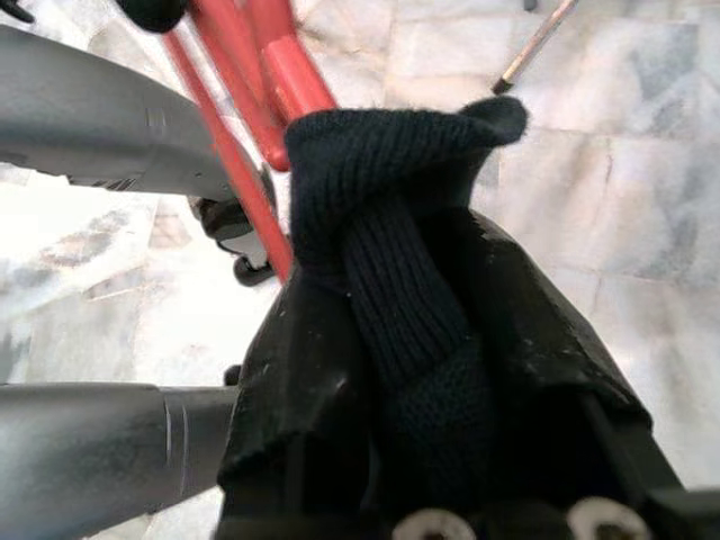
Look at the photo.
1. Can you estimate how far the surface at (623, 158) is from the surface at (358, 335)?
98.7 cm
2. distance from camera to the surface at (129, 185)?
37.5 cm
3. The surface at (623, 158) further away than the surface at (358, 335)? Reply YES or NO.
YES
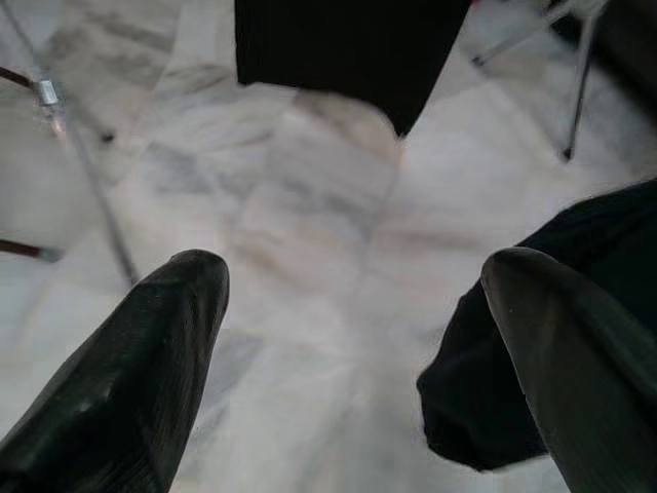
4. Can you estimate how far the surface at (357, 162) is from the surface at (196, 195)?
37.8 cm
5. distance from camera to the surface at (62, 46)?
104.5 cm
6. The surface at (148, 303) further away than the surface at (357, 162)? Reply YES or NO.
NO
